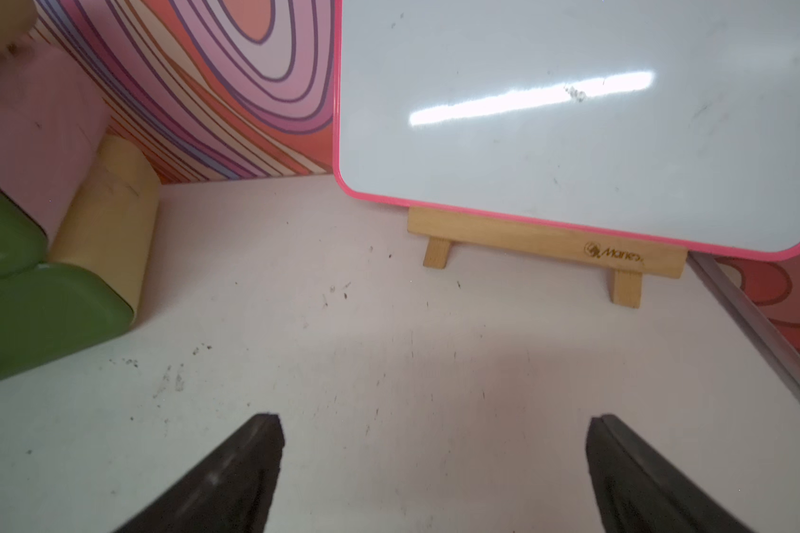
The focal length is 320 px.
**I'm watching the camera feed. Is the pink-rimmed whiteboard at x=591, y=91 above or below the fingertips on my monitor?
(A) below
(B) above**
(B)

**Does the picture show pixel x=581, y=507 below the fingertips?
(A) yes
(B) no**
(A)

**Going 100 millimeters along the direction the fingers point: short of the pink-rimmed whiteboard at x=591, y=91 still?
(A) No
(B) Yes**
(B)

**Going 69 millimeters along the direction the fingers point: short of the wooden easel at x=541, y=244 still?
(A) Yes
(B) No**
(A)

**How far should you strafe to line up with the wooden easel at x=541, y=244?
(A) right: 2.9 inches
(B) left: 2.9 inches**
(A)

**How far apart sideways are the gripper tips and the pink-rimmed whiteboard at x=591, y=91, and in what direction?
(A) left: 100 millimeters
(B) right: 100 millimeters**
(B)

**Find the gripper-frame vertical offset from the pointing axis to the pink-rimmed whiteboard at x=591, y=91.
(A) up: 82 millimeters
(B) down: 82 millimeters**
(A)

